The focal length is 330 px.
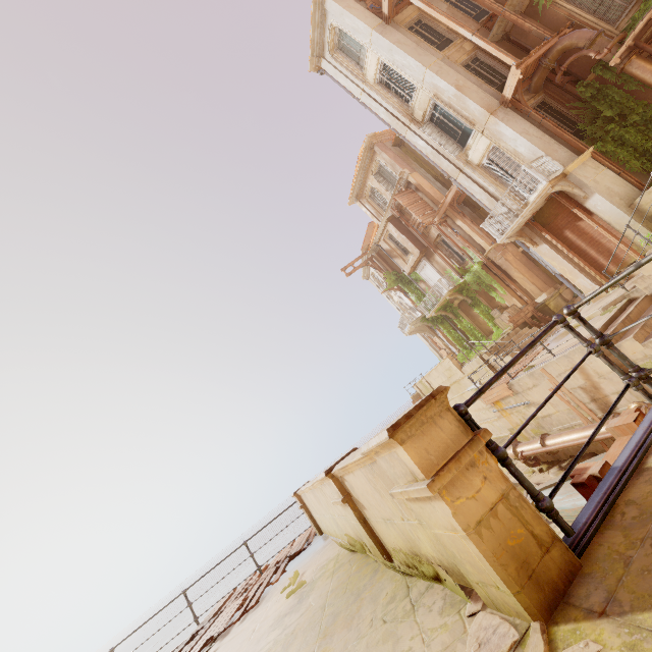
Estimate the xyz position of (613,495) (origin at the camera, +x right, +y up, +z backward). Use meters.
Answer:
(1.82, -1.07, -2.06)

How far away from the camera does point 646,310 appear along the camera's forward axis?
985 centimetres

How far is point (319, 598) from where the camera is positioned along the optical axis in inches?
169

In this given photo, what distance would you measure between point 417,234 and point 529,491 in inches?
986

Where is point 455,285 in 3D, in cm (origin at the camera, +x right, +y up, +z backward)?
(988, 306, -2480)

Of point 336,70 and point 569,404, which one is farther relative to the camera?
point 336,70

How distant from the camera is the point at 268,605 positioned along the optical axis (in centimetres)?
579

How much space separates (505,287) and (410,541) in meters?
21.8

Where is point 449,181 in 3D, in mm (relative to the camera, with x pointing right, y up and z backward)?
(8762, 10205, -23078)

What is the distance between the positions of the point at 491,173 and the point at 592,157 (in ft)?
12.7

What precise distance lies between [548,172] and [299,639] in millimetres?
16157

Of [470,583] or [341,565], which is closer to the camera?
[470,583]

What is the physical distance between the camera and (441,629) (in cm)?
215

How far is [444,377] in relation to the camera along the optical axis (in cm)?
2264

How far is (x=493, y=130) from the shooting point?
1380cm

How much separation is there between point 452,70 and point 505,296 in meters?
13.2

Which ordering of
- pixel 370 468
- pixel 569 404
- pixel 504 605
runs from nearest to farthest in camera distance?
pixel 504 605 → pixel 370 468 → pixel 569 404

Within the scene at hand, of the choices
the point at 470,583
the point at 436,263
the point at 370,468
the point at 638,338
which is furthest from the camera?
the point at 436,263

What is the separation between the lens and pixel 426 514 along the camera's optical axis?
2.13 m

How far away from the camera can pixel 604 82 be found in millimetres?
12070

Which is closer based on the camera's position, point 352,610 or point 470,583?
point 470,583

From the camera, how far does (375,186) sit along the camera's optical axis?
26.6 meters

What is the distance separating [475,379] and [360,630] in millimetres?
18607
